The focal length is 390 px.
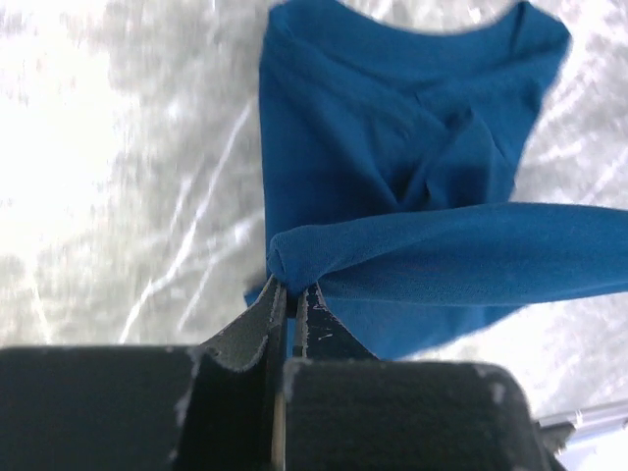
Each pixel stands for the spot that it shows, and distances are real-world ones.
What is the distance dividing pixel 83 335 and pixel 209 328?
0.075m

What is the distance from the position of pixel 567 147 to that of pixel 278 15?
24.5 centimetres

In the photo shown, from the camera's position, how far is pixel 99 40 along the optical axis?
0.165 metres

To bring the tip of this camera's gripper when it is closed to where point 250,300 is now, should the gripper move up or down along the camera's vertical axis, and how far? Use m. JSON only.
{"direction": "down", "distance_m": 0.024}

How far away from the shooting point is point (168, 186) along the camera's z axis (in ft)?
0.673

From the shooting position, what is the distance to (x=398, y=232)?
174 millimetres

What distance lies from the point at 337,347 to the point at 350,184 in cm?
16.5

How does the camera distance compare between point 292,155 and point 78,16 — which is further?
point 292,155

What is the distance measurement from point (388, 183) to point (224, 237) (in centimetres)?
10.8

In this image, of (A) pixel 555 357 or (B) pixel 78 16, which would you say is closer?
(B) pixel 78 16

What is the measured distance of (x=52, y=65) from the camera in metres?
0.163

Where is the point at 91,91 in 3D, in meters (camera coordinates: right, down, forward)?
(-0.100, -0.067, 0.173)

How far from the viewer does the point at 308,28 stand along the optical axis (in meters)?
0.190

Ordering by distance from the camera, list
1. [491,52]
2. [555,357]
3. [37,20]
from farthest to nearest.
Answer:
1. [555,357]
2. [491,52]
3. [37,20]

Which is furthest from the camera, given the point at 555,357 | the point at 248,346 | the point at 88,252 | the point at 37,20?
the point at 555,357

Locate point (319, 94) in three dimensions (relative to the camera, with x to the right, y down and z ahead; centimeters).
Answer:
(0.4, -7.7, 20.6)

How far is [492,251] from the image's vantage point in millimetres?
184

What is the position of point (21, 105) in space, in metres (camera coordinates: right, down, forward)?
(-0.128, -0.058, 0.166)

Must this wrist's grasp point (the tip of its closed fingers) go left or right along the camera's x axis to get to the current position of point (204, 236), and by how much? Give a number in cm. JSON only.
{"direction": "left", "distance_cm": 5.8}

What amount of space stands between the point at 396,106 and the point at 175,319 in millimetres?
190

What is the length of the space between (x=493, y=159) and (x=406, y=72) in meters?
0.088

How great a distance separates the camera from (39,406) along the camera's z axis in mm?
31

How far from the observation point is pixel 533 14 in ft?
0.744

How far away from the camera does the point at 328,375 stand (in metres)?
0.032

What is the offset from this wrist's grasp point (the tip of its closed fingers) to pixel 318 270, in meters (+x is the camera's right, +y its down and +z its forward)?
(0.008, -0.005, -0.003)

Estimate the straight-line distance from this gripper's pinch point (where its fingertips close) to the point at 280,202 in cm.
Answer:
8.9

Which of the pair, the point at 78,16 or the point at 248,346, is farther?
the point at 78,16
